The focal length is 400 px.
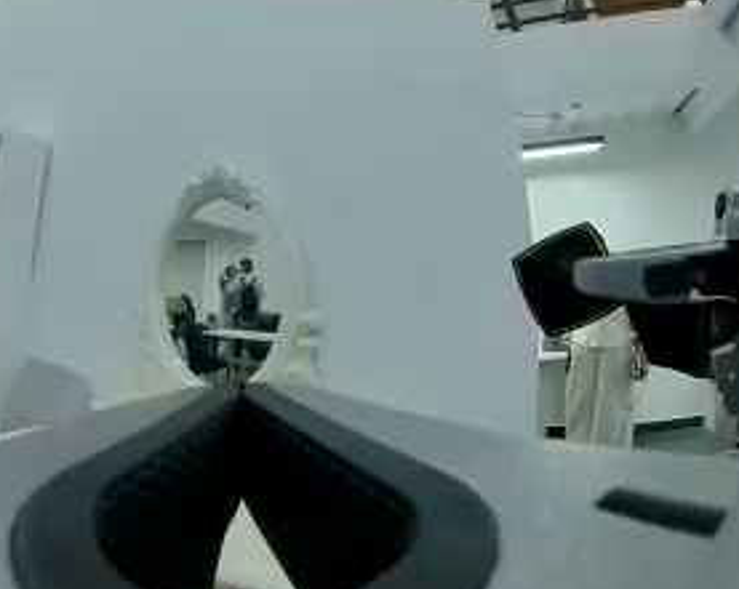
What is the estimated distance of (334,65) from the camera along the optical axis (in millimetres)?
1059

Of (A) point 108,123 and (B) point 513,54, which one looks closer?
(A) point 108,123

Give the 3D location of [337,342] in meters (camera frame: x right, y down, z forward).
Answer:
(-0.078, 0.123, 1.056)

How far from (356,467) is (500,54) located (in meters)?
1.15

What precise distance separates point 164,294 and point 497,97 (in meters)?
1.13

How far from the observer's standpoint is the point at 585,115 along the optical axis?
2.97 metres

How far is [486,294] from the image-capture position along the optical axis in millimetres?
979

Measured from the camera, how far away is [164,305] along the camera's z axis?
3.881 feet

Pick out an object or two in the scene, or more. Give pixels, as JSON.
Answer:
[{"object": "oval mirror", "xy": [228, 291]}]

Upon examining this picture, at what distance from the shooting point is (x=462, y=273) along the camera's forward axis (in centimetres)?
99.1

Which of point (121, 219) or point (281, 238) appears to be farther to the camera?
point (121, 219)

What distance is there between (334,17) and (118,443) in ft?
4.33

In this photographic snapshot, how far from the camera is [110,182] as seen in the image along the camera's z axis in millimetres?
1266

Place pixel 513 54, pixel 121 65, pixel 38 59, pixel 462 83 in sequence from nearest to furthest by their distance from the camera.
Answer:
pixel 462 83 < pixel 121 65 < pixel 38 59 < pixel 513 54

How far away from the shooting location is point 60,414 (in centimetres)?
120.5

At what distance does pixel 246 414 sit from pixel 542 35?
10.708ft

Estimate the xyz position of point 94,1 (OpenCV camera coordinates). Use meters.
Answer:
(-1.349, -1.504, 1.367)

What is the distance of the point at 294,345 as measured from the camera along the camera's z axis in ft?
3.42
